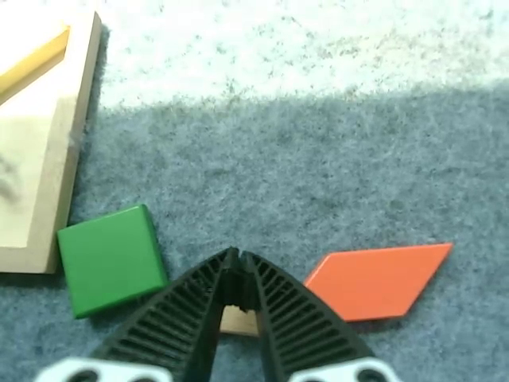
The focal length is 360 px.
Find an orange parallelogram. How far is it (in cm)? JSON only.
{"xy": [377, 279], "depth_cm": 13.4}
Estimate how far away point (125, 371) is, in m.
0.072
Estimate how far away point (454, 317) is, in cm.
13.9
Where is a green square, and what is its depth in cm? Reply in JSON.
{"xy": [110, 259], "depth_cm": 13.6}
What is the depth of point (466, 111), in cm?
16.1
